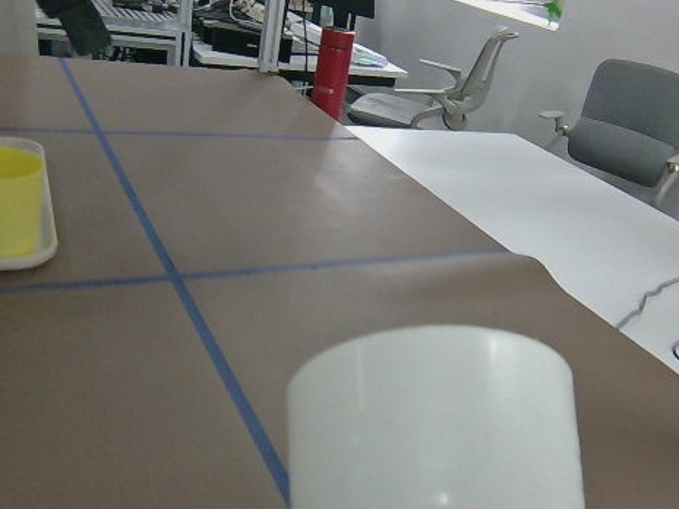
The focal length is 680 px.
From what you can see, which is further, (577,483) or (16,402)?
(16,402)

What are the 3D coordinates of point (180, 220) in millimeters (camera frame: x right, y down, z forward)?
(-168, -36, 734)

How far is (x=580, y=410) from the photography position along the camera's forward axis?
1.760ft

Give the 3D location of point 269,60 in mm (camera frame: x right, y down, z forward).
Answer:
(-138, -389, 1394)

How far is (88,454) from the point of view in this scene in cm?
42.0

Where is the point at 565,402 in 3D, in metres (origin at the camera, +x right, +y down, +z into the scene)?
(0.047, 0.031, 0.136)

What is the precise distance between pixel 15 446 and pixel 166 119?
70.1cm

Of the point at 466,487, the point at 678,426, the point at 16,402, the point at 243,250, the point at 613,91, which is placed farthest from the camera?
the point at 613,91

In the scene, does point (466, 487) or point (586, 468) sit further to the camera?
point (586, 468)

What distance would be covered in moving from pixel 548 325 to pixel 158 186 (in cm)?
46.5

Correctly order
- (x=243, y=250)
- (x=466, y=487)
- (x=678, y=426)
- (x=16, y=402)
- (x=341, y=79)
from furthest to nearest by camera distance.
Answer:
(x=341, y=79), (x=243, y=250), (x=678, y=426), (x=16, y=402), (x=466, y=487)

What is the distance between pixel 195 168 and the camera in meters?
0.88

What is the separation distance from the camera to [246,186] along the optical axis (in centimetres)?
84.9

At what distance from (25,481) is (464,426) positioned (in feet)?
1.16

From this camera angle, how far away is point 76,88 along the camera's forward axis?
3.604 feet

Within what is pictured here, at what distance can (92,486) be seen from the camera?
39.8 centimetres

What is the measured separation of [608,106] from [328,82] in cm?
180.5

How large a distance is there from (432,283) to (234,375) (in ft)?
0.86

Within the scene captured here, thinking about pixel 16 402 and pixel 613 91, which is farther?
pixel 613 91

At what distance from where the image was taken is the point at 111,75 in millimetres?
1203

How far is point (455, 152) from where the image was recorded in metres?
1.53

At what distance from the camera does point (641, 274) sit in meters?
1.08
